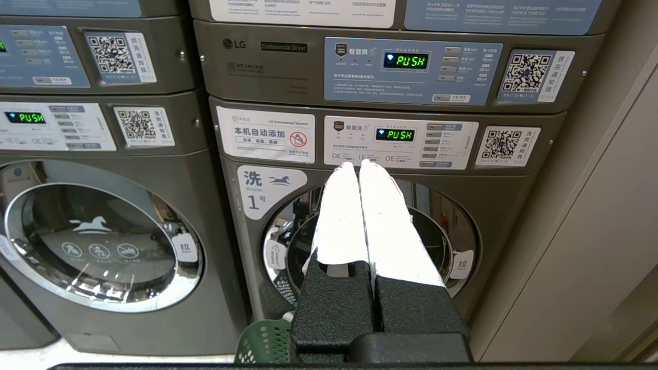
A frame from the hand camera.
Which has more distance from the camera: the green laundry basket at <264, 341> or the spot at pixel <177, 238>?
Answer: green laundry basket at <264, 341>
What distance separates the spot at pixel <514, 201> from the camera in centimetres? Digits only.
Answer: 73.0
distance from the green laundry basket at <264, 341> to the spot at pixel <514, 201> in centimetres? Digits only.
Answer: 82.0
farther from camera: the spot at pixel <493, 136> or the spot at pixel <77, 234>?
Answer: spot at pixel <77, 234>
